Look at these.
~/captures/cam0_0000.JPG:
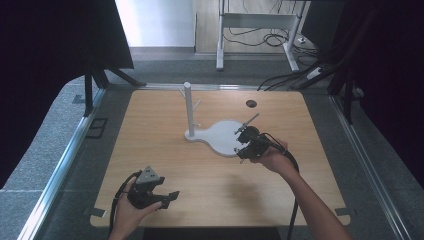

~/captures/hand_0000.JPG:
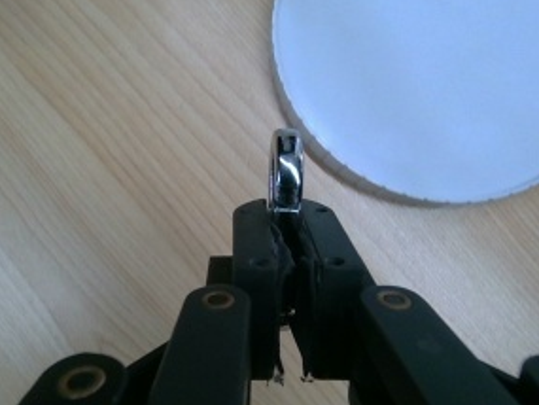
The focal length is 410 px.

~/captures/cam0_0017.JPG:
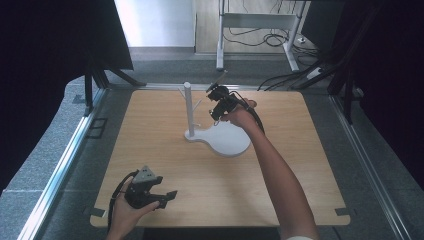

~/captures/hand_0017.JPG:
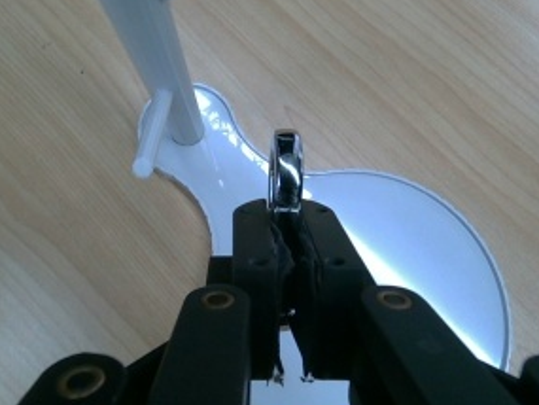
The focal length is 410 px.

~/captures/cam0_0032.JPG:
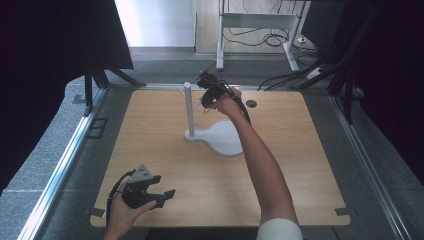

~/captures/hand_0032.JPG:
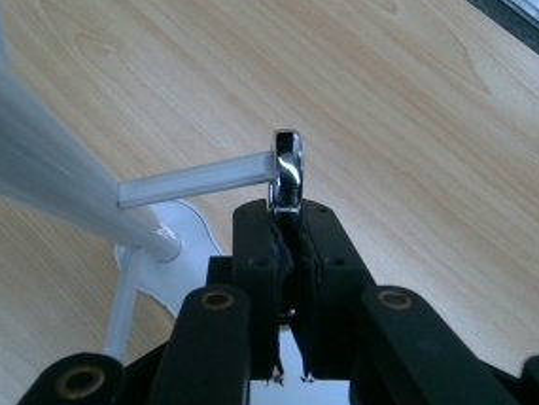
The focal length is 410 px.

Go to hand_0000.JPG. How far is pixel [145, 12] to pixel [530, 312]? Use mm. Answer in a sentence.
The distance is about 247 millimeters.
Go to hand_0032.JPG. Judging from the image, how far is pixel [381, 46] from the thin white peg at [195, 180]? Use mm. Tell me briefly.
Somewhere around 225 millimeters.
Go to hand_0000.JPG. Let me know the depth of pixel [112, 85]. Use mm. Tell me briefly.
210 millimeters from the camera.
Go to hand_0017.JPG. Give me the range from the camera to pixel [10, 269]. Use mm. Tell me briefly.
236 millimeters, roughly.
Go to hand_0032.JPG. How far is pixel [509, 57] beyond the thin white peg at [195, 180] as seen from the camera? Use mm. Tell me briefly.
Roughly 179 millimeters.
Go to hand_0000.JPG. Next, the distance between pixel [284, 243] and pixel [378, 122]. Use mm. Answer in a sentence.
They're about 119 millimeters apart.
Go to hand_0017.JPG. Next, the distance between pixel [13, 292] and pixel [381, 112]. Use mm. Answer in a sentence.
The distance is about 249 millimeters.
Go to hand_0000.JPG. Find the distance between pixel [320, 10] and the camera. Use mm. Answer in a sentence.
That's 206 millimeters.
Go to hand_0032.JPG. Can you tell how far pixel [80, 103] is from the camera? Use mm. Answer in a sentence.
That's 269 millimeters.
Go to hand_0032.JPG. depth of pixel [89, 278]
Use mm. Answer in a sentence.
It's about 244 millimeters away.
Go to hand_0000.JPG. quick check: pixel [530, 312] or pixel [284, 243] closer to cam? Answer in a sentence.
I'd say pixel [284, 243].
